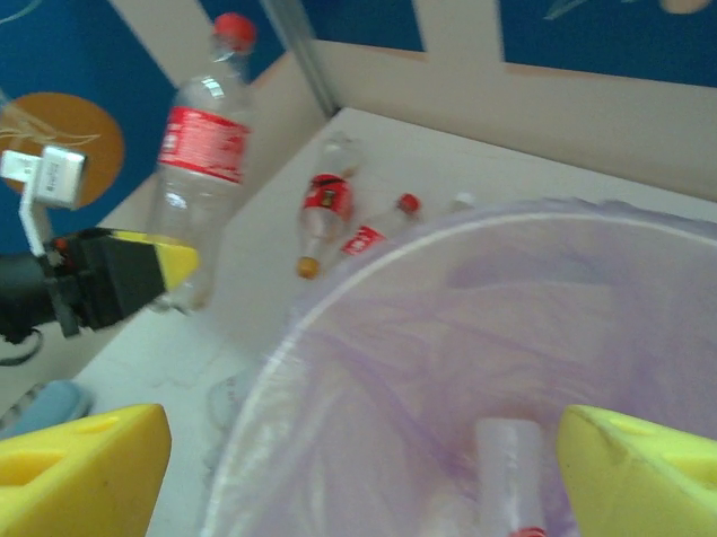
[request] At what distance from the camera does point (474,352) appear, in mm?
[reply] Point (474,352) lies at roughly 308 mm from the camera.
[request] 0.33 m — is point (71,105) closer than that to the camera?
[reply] no
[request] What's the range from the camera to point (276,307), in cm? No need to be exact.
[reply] Looking through the camera, point (276,307) is about 64 cm away.
